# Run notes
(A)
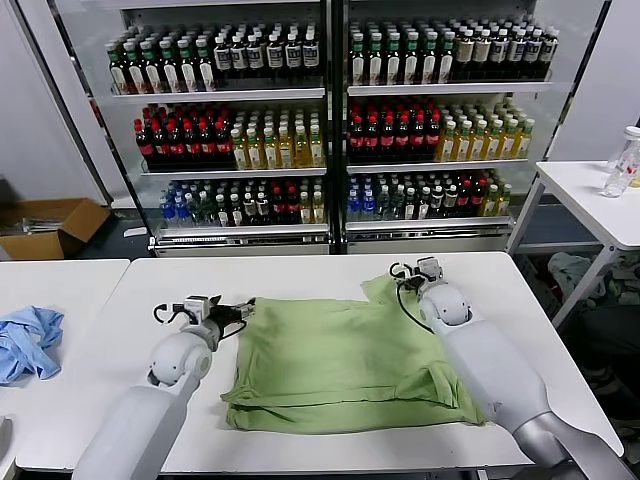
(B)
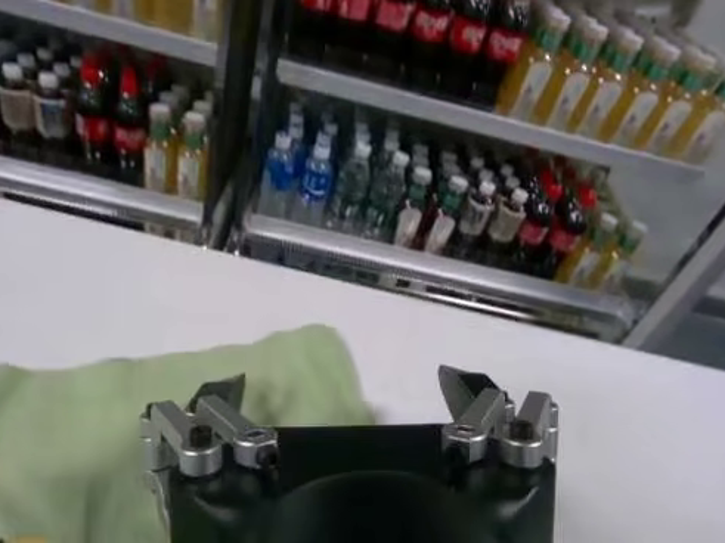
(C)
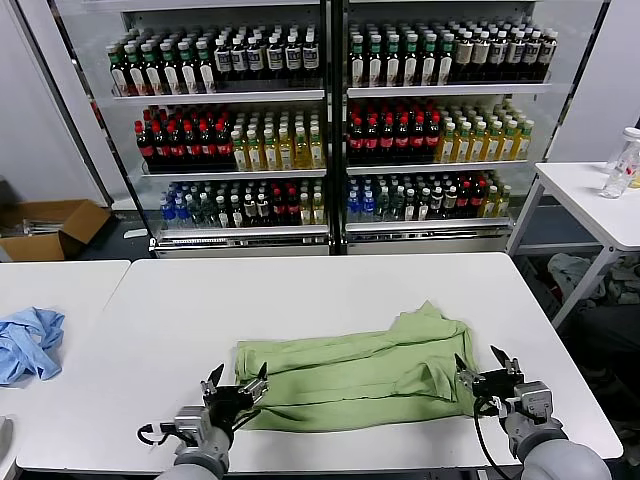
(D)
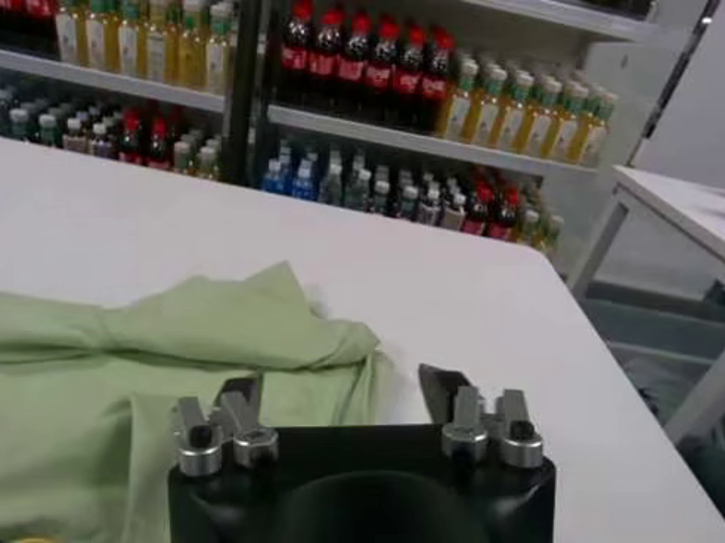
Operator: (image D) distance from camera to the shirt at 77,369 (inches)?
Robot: 12.0 in
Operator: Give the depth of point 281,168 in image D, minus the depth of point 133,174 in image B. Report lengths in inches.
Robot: 11.9 in
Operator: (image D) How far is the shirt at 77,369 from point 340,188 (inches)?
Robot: 42.7 in
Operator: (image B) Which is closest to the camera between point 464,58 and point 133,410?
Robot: Point 133,410
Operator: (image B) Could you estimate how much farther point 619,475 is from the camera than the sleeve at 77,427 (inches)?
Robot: 2.5 in
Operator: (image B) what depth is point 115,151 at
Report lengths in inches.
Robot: 39.2 in
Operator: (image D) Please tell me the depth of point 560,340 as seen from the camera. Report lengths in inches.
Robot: 18.6 in
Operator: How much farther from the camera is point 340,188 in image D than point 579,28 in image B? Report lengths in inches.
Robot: 17.1 in
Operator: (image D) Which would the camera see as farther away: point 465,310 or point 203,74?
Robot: Point 203,74
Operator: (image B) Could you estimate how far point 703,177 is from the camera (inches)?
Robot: 41.2 in
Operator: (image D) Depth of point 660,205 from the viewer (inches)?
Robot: 40.2 in
